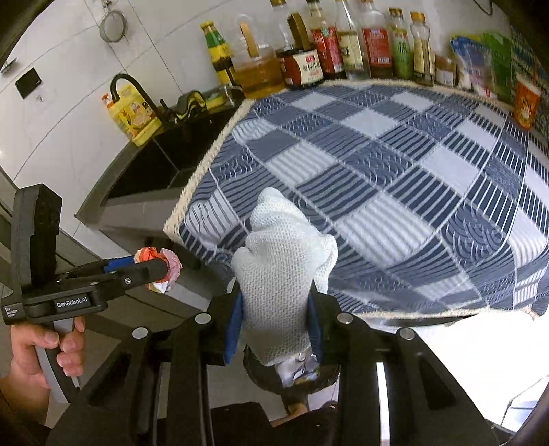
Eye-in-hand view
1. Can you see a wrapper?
yes
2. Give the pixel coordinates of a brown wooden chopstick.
not found
